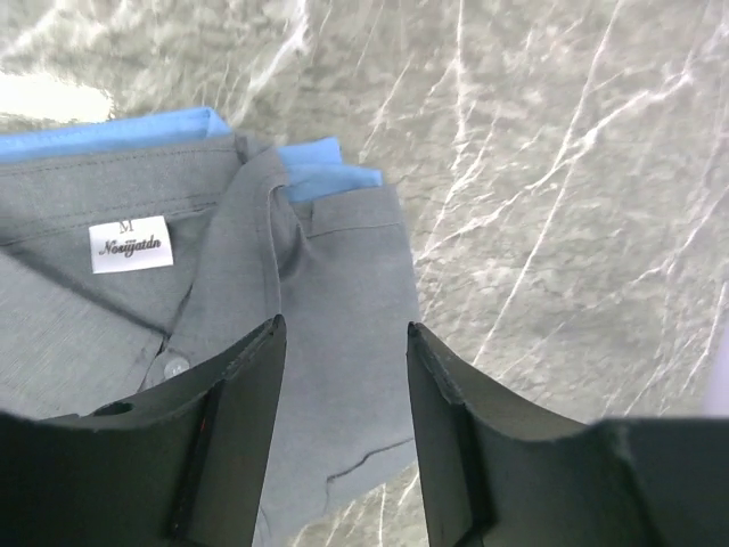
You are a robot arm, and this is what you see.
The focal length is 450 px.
- depth at pixel (497, 357) (cm): 39.0
- camera depth of pixel (224, 396) (cm): 8.7
- 3D distance between pixel (485, 114) and pixel (49, 131) (cm): 26.4
- pixel (442, 375) depth from viewpoint (cm): 9.6
- distance between pixel (224, 396) and pixel (215, 443) (cm): 0.9
- farthest of pixel (49, 131) and pixel (215, 443): pixel (49, 131)
- distance between pixel (497, 357) and pixel (442, 375) (cm): 31.4
- pixel (686, 229) camera range (cm): 48.5
